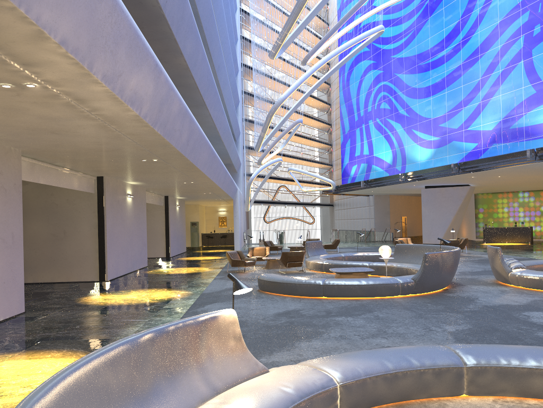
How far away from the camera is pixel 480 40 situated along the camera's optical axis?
25.6m

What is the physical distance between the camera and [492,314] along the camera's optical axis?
28.0ft

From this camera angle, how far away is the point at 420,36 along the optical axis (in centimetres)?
3056

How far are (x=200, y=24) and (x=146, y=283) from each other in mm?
9763

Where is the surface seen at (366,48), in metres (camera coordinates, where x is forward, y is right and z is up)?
(36.98, 7.49, 13.47)

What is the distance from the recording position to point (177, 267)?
65.2ft

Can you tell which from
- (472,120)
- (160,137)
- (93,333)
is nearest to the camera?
(93,333)

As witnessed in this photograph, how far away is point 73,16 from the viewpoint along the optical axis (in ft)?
14.4

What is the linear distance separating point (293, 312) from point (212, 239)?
29944 mm

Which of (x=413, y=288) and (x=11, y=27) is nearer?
(x=11, y=27)

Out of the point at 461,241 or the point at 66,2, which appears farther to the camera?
the point at 461,241

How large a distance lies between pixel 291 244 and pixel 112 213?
79.3 ft

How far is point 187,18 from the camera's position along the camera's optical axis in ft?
35.5

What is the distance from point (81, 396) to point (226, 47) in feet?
84.4

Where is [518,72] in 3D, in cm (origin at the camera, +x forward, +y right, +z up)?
(2327, 1222, 729)

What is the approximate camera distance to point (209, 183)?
19089 millimetres

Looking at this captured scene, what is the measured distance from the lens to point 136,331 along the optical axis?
790cm

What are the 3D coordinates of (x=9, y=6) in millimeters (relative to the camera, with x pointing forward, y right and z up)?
(3582, -1995, 1624)

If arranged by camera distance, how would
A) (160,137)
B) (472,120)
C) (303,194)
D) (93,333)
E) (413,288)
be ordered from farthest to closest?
1. (303,194)
2. (472,120)
3. (413,288)
4. (160,137)
5. (93,333)

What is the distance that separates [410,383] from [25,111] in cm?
622

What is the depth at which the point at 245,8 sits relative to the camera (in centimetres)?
4491

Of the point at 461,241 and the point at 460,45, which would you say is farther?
the point at 460,45

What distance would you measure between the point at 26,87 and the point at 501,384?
6.13m
